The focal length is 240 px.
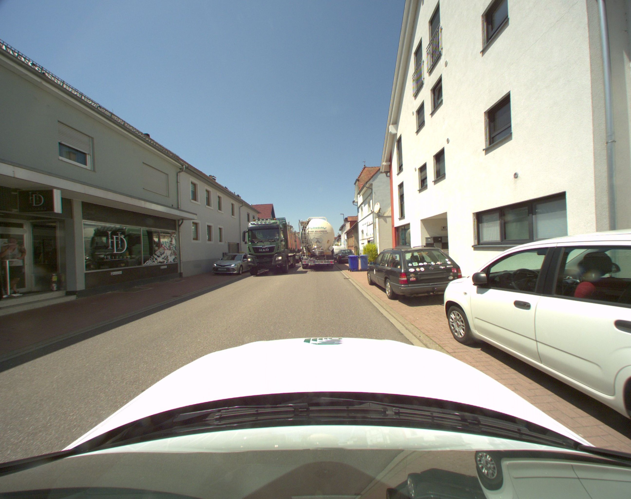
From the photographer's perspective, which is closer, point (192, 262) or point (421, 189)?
point (421, 189)

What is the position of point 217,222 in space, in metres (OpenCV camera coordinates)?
(-8.52, -2.13, 19.60)

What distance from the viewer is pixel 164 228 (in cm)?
1288

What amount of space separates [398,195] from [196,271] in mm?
14345

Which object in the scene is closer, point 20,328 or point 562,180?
point 562,180

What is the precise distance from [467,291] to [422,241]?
9340 millimetres

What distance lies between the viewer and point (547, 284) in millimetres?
2229

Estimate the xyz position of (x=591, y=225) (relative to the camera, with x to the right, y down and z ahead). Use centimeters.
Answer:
(507, -42, 441)

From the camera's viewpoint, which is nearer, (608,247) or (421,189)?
(608,247)

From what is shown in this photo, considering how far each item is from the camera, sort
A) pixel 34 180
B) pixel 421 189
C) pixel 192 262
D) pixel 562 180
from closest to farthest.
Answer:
pixel 562 180 < pixel 34 180 < pixel 421 189 < pixel 192 262

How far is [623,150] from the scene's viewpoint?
4318mm

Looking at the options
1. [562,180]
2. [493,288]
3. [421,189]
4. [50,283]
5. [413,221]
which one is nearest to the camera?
[493,288]

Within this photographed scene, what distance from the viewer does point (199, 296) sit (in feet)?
28.4

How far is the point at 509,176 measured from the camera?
6.24m

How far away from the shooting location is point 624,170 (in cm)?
432

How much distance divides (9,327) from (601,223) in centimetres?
1237

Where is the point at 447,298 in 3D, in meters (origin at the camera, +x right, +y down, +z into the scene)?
(2.04, 0.79, 3.78)

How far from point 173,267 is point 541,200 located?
1591 cm

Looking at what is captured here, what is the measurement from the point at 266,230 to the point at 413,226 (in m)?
10.1

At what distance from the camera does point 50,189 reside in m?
6.70

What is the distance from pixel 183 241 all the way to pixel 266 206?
28197mm

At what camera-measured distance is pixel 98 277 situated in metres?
8.87

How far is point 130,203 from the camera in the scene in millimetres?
9352
